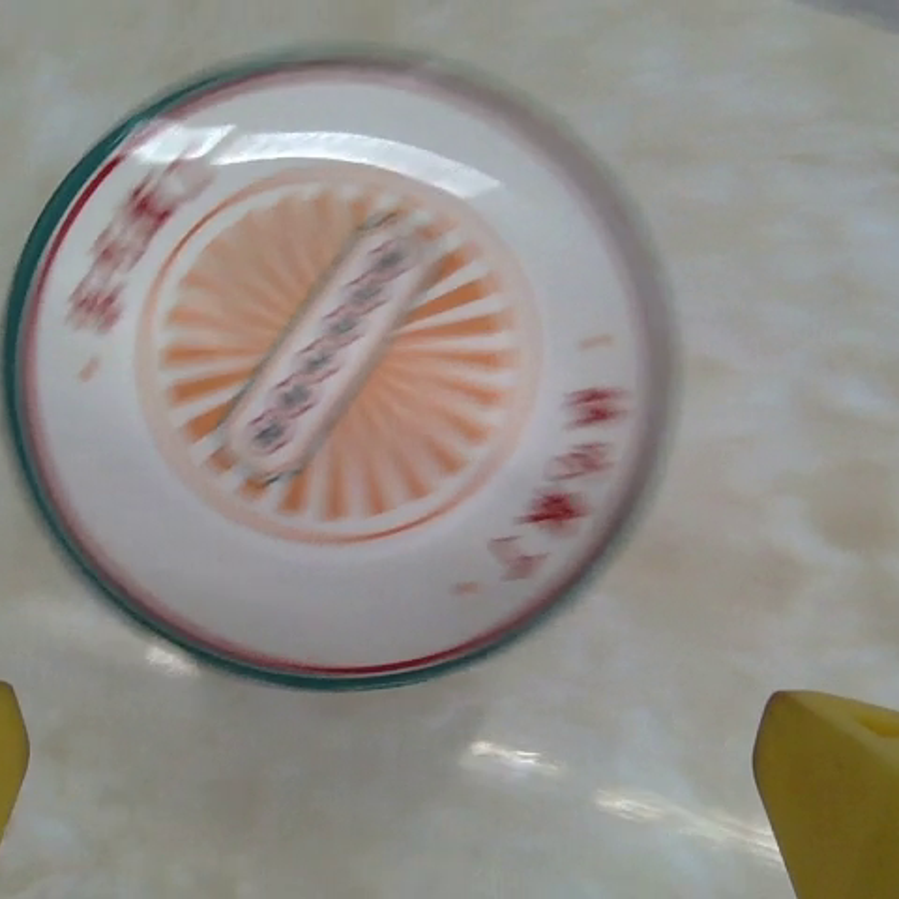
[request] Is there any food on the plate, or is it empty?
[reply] The plate is empty.
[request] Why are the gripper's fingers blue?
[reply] The gripper's fingers are actually yellow, not blue.
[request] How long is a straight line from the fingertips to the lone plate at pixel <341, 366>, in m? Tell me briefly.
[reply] That's about 0.170 meters.
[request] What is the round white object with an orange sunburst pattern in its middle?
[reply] A plate
